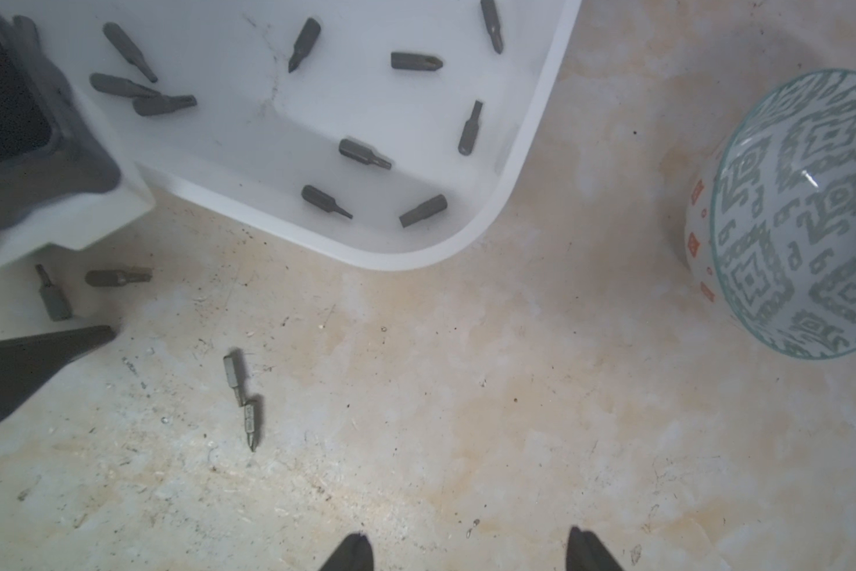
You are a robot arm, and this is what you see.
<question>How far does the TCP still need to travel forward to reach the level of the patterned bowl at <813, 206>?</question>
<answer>15.7 centimeters or so.</answer>
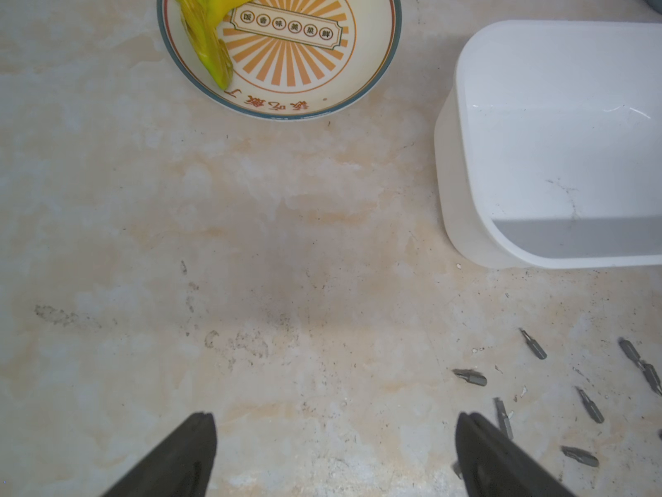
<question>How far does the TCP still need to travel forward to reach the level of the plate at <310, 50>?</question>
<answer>23.2 centimeters or so.</answer>
